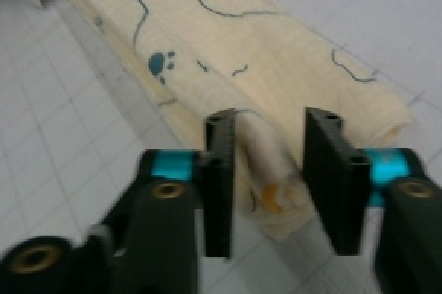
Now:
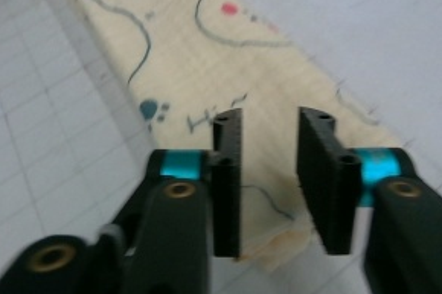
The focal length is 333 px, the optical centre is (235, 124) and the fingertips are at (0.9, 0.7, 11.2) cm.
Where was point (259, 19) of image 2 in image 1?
out of view
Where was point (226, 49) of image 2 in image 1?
[226, 22]
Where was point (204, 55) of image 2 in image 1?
[206, 29]
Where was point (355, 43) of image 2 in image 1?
[355, 6]
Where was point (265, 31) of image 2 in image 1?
[264, 1]
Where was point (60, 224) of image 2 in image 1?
[89, 217]
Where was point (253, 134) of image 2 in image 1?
[254, 103]
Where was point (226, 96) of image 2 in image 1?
[228, 68]
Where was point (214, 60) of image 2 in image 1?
[215, 33]
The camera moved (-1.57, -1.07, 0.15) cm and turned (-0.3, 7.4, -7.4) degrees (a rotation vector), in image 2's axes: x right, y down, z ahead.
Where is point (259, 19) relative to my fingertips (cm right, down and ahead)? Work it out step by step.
Match in image 1: out of view, so can't triangulate
Depth by eye ≈ 15.3 cm
Right of the camera = (x - centre x) × depth / focal length = (259 - 235) × 15.3 / 333 = 1.1 cm
Down from the camera = (y - centre y) × depth / focal length = (19 - 124) × 15.3 / 333 = -4.8 cm
Offset = (right, down, depth) - fingertips = (1.1, -4.8, 15.3) - (0.9, 0.7, 11.2) = (0.2, -5.5, 4.1) cm
If I closed now, would that point be between the fingertips? no
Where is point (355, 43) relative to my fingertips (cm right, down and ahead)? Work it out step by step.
Match in image 1: (355, 6)
Lens distortion: small
With the camera's turn undone = (355, 6) rotated by (0.3, -7.4, 7.4) degrees = (322, 22)
Disparity in x = 322 - 355 = -33 px
Pixels from centre = 322 - 235 = 87 px
Depth = (focal length × move right - pixels from centre × move ahead) / disparity = (333 × (-1.57) - 87 × 0.15) / (-33) = (-522.81 - 13.05) / (-33) = -535.86 / (-33) = 16.2 cm
Right of the camera = (x - centre x) × depth / focal length = (355 - 235) × 16.2 / 333 = 5.8 cm
Down from the camera = (y - centre y) × depth / focal length = (43 - 124) × 16.2 / 333 = -3.9 cm
Offset = (right, down, depth) - fingertips = (5.8, -3.9, 16.2) - (0.9, 0.7, 11.2) = (4.9, -4.6, 5.0) cm
If I closed now, would that point be between the fingertips? no
